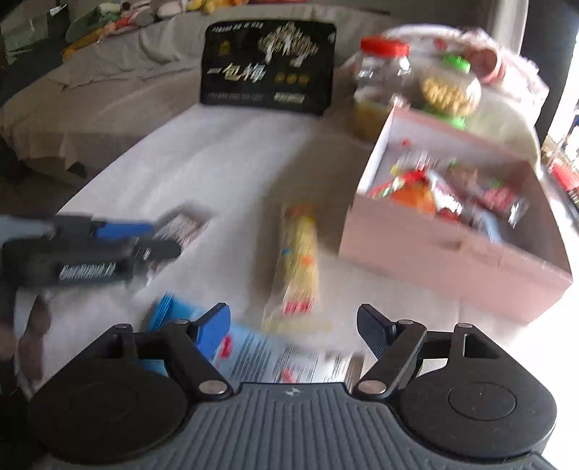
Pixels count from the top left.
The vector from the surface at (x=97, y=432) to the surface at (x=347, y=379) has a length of 15.5 centimetres.
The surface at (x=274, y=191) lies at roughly 27.9 centimetres from the camera.
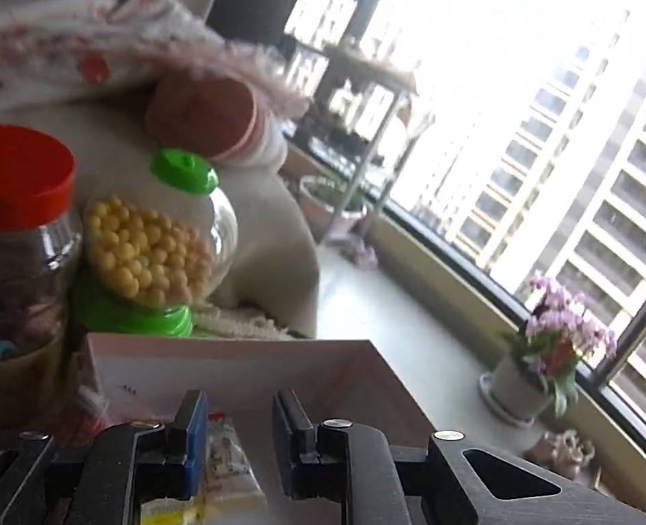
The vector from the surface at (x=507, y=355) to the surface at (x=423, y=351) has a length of 32.8 centimetres.
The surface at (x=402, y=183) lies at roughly 253.1 centimetres from the camera.
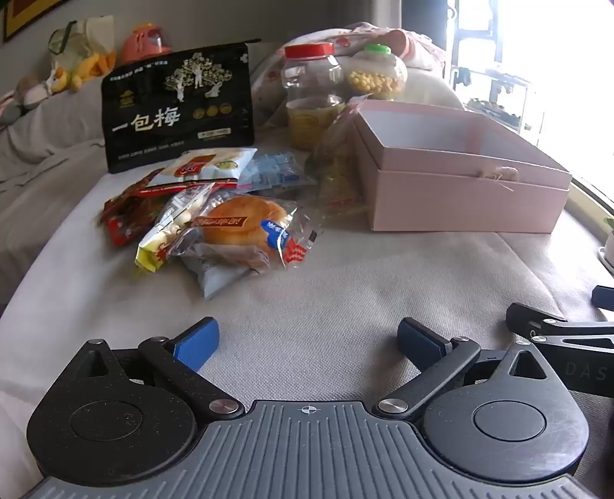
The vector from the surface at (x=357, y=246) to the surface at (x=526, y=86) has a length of 224.1 centimetres.
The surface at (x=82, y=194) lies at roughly 49.1 centimetres from the camera.
